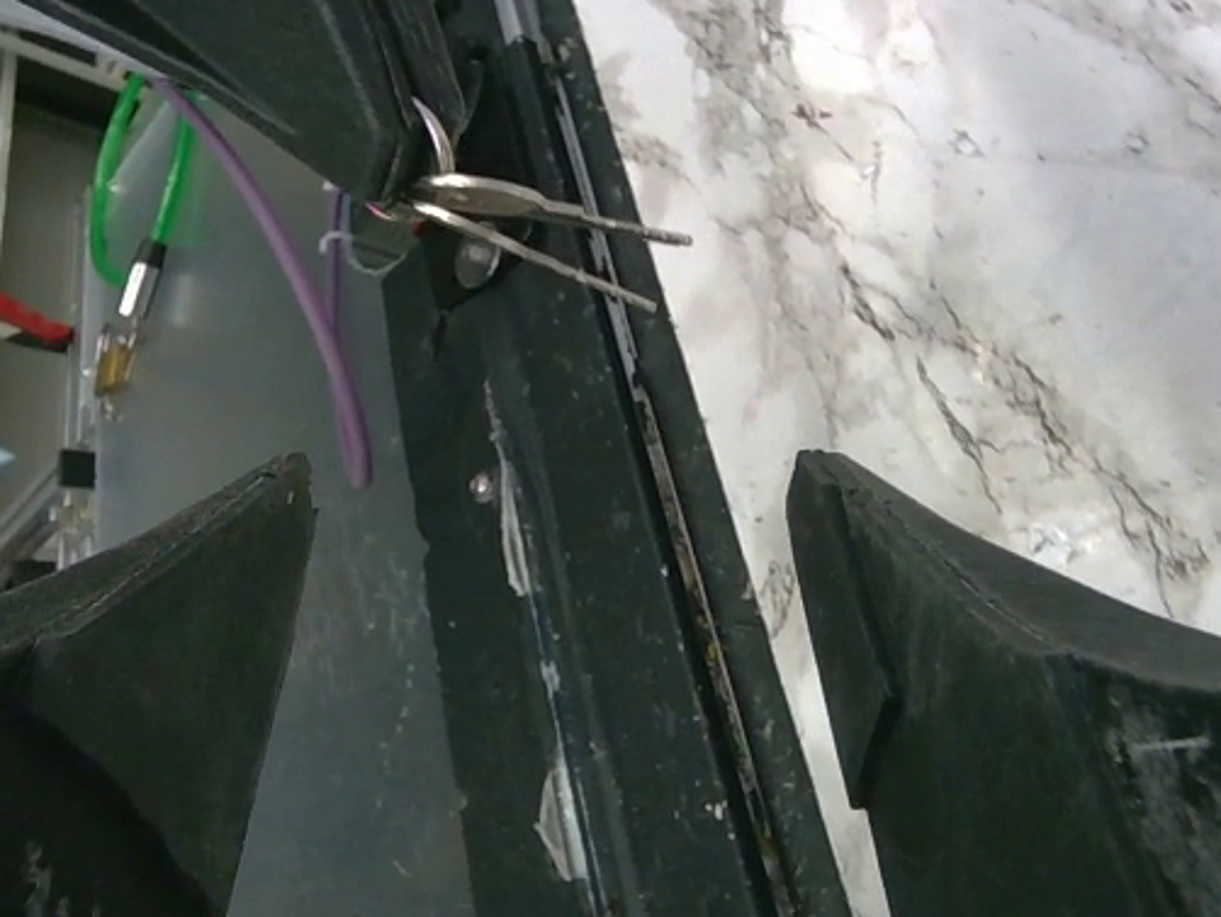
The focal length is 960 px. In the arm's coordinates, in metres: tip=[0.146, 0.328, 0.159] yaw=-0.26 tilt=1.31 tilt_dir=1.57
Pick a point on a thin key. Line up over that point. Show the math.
Thin key: at (465, 195)
Where the gripper would land: (960, 553)
Gap right in the image ≈ 0.018 m (measured parallel to the ground, though from here the point appears left of the landing spot)
Gap up in the image ≈ 0.029 m
Image right, in the arm's axes = (cos(yaw), sin(yaw)) = (cos(-0.26), sin(-0.26)) = (0.966, -0.257)
Image up, in the arm's axes = (-sin(yaw), cos(yaw)) = (0.257, 0.966)
Move = gap right × image right + gap up × image up = 0.018 × (0.966, -0.257) + 0.029 × (0.257, 0.966) = (0.025, 0.023) m
Target = tip + move = (0.146, 0.328) + (0.025, 0.023) = (0.171, 0.351) m
Length of the move = √(0.025² + 0.023²) = 0.034 m
Already lined up (within 0.02 m)? 0.034 ≥ 0.02, so no
